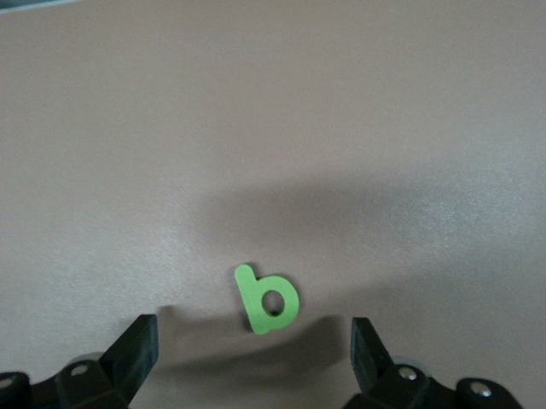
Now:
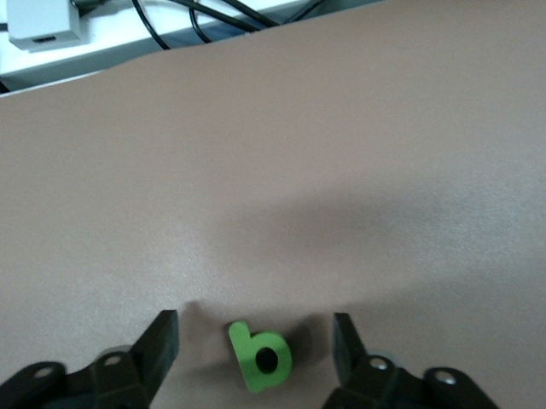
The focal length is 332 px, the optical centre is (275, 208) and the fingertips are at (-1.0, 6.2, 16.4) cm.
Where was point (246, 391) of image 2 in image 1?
[251, 335]
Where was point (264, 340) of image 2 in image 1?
[271, 283]
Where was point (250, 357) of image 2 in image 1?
[256, 299]
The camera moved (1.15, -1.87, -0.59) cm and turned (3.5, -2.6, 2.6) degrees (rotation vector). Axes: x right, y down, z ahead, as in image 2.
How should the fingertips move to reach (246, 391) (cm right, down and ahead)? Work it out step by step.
In image 1: (251, 335)
Lens distortion: small
With the camera's turn undone = (251, 335) rotated by (-3.5, 2.6, -2.6) degrees = (272, 359)
Disparity in y = 359 − 391 = -32 px
Pixels from centre = 359 − 208 = 151 px
Depth = (focal length × move down − pixels from centre × move ahead) / disparity = (332 × (-1.87) − 151 × (-0.59)) / (-32) = (-620.84 − (-89.09)) / (-32) = -531.75 / (-32) = 16.6 cm
Right of the camera ≈ -1.4 cm
Down from the camera ≈ 9.3 cm
From the fingertips = (right, down, depth) − fingertips = (-1.4, 9.3, 16.6) − (-1.0, 6.2, 16.4) = (-0.4, 3.1, 0.2) cm
Between the fingers? no
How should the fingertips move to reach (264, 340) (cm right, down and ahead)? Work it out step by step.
In image 1: (271, 283)
Lens distortion: small
With the camera's turn undone = (271, 283) rotated by (-3.5, 2.6, -2.6) degrees = (290, 304)
Disparity in y = 304 − 340 = -36 px
Pixels from centre = 304 − 208 = 96 px
Depth = (focal length × move down − pixels from centre × move ahead) / disparity = (332 × (-1.87) − 96 × (-0.59)) / (-36) = (-620.84 − (-56.64)) / (-36) = -564.2 / (-36) = 15.7 cm
Right of the camera = (x − centre x) × depth / focal length = (264 − 275) × 15.7 / 332 = -0.5 cm
Down from the camera = (y − centre y) × depth / focal length = (340 − 208) × 15.7 / 332 = 6.2 cm
From the fingertips = (right, down, depth) − fingertips = (-0.5, 6.2, 15.7) − (-1.0, 6.2, 16.4) = (0.5, 0.0, -0.7) cm
Between the fingers? yes
